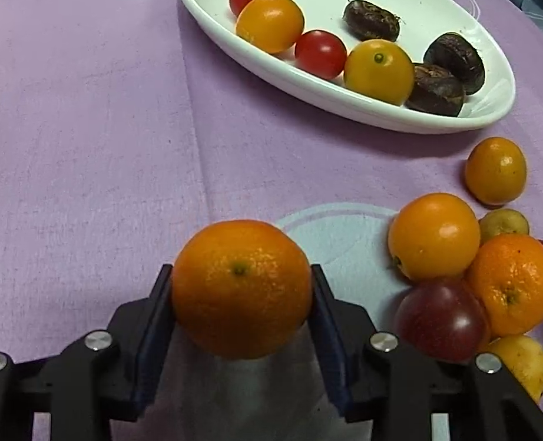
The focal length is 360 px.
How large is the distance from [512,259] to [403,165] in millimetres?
81

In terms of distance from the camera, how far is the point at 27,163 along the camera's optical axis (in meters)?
0.137

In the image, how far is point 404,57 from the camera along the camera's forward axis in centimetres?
15.8

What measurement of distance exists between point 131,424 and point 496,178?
195 mm

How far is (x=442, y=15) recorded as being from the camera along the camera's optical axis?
0.895 ft

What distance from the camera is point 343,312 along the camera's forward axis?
9.6 cm

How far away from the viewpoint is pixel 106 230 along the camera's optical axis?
13.3cm

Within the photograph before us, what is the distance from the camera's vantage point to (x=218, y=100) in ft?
0.578

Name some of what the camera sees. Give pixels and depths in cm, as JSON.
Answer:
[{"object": "round desk", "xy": [5, 137], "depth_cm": 14.0}, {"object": "bumpy tangerine", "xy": [512, 284], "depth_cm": 11.7}, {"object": "small yellow fruit", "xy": [523, 364], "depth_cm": 10.4}, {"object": "dark red plum", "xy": [441, 321], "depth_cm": 10.6}]

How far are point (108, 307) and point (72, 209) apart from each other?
0.147 feet

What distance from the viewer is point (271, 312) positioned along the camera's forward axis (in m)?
0.097

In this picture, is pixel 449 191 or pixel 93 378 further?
pixel 449 191

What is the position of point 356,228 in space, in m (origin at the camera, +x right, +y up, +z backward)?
(0.037, -0.004, -0.157)

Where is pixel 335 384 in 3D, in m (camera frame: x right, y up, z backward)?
(0.016, -0.040, -0.081)

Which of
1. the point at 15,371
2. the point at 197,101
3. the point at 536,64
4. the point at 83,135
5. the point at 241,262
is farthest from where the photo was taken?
the point at 536,64

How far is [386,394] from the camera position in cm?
6.8

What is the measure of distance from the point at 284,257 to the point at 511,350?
98 mm

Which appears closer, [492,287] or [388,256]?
[492,287]
